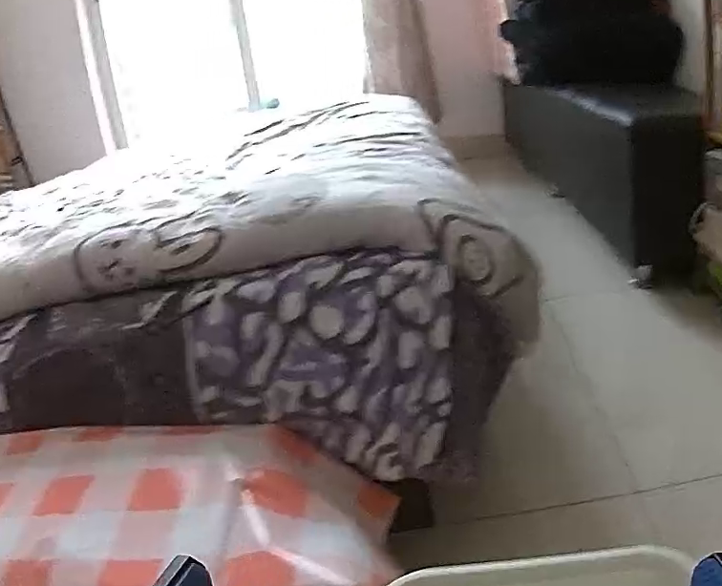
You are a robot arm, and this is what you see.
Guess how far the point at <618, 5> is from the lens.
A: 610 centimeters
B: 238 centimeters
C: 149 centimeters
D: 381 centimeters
C
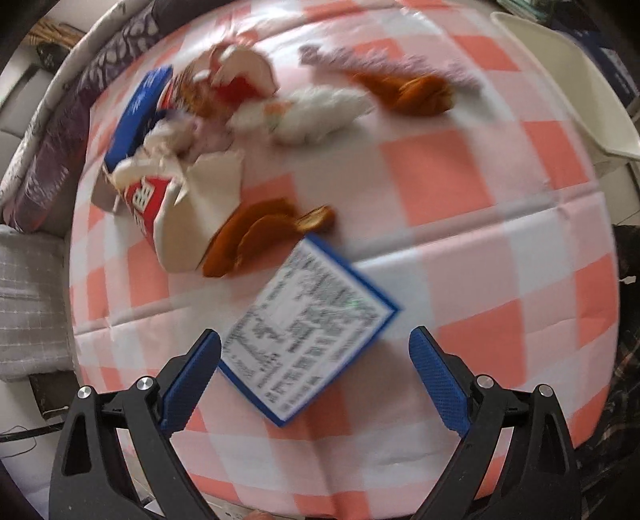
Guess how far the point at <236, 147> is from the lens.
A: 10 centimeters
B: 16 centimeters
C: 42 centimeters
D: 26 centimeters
B
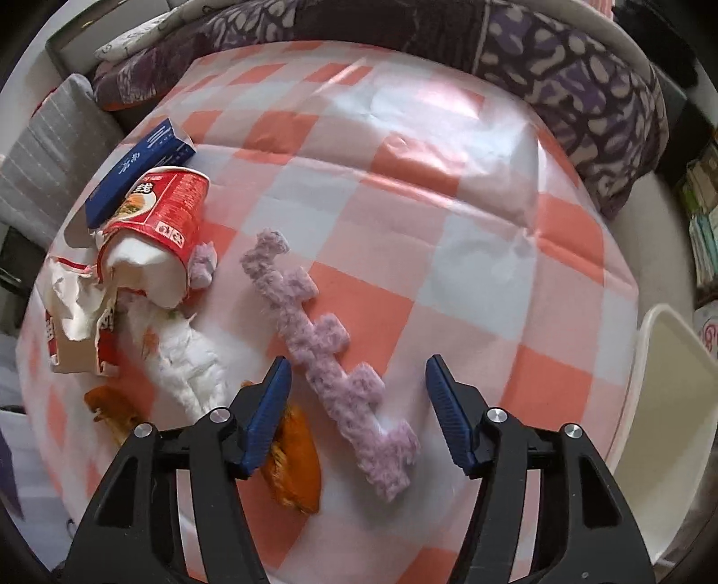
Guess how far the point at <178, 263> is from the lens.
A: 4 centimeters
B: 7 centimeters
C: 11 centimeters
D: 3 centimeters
C
